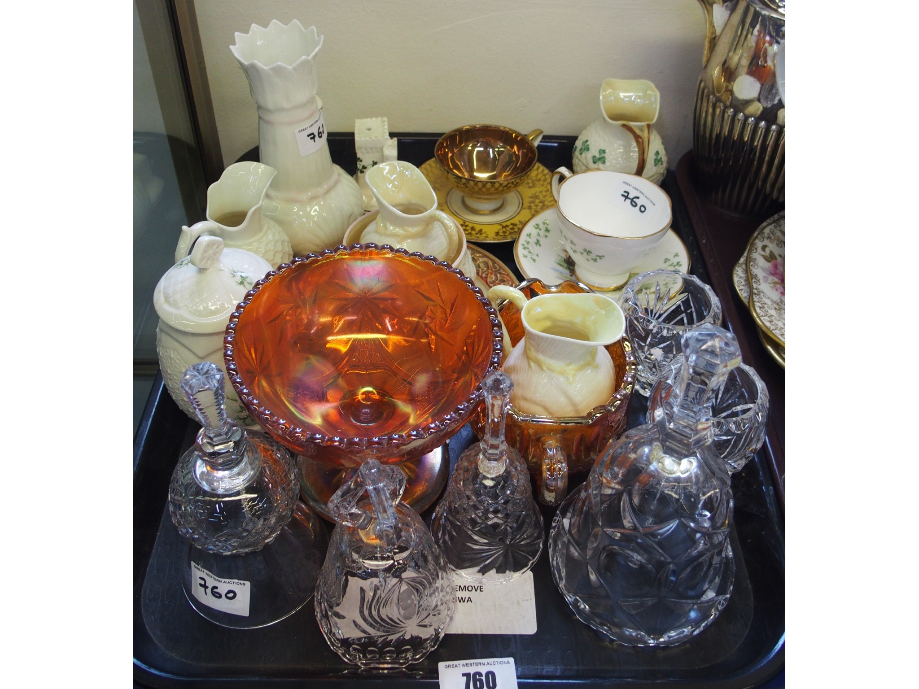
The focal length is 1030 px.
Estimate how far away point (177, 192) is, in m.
0.900
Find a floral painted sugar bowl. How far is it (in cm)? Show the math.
Location: (201, 313)
Endpoints: (183, 411), (216, 238)
Span in pixels = sqrt((216 - 183)^2 + (411 - 238)^2) = 176 px
True span ≈ 11.3 cm
Depth = focal length * true span / span in pixels = 1030 * 11.3 / 176 = 66.1 cm
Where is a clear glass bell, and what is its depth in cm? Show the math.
Location: (656, 515)
Endpoints: (618, 639), (711, 325)
Span in pixels = sqrt((711 - 618)^2 + (639 - 325)^2) = 327 px
True span ≈ 19.6 cm
Depth = focal length * true span / span in pixels = 1030 * 19.6 / 327 = 61.7 cm
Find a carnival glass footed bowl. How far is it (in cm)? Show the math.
Location: (361, 354)
Endpoints: (226, 362), (499, 342)
Span in pixels = sqrt((499 - 226)^2 + (362 - 342)^2) = 274 px
True span ≈ 18.2 cm
Depth = focal length * true span / span in pixels = 1030 * 18.2 / 274 = 68.4 cm
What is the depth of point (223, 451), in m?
0.587
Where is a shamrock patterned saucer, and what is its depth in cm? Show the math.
Location: (560, 265)
Endpoints: (514, 249), (688, 260)
Span in pixels = sqrt((688 - 514)^2 + (260 - 249)^2) = 174 px
True span ≈ 14.3 cm
Depth = focal length * true span / span in pixels = 1030 * 14.3 / 174 = 84.6 cm
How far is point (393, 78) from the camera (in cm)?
92.8
